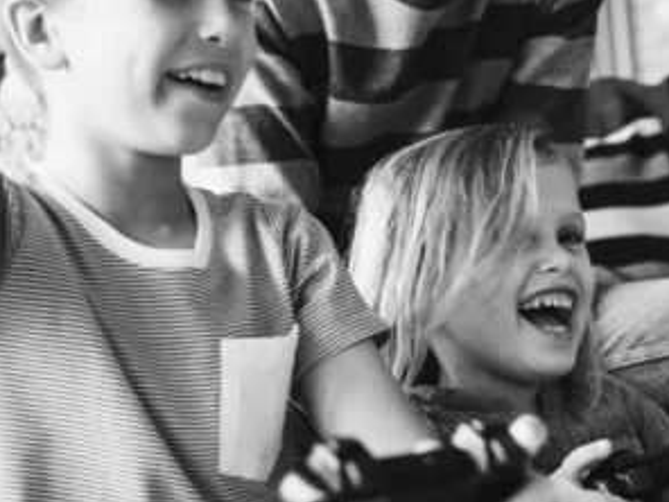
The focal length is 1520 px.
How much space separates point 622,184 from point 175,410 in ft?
3.97

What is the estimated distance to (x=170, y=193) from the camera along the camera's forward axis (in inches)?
42.3

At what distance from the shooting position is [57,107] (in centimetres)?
106

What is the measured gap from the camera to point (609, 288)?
176cm

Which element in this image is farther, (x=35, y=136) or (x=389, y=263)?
(x=35, y=136)

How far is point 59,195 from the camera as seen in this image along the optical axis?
1040mm

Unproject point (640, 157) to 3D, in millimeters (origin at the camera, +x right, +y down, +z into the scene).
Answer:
(438, -134, 2152)

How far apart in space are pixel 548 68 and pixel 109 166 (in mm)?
725

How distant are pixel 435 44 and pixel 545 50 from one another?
0.14m

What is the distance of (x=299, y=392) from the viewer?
43.0 inches

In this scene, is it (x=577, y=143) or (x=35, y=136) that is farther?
(x=35, y=136)

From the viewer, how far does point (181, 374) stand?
3.36 feet

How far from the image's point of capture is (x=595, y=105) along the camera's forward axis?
2.23 m

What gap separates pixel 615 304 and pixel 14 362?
2.68ft

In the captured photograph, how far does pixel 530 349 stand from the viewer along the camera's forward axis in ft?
4.53

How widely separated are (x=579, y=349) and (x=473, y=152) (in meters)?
0.22

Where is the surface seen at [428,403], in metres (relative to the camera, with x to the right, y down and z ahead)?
(0.08, 0.13, 1.32)

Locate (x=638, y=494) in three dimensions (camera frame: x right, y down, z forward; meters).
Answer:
(0.23, 0.18, 1.13)

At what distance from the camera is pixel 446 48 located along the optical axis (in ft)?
5.18

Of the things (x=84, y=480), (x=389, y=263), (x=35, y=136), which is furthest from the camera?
(x=35, y=136)

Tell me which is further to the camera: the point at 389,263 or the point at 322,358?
the point at 389,263

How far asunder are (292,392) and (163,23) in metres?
0.29

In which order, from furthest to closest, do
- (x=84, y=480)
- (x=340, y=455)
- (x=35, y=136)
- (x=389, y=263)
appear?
(x=35, y=136) > (x=389, y=263) > (x=84, y=480) > (x=340, y=455)
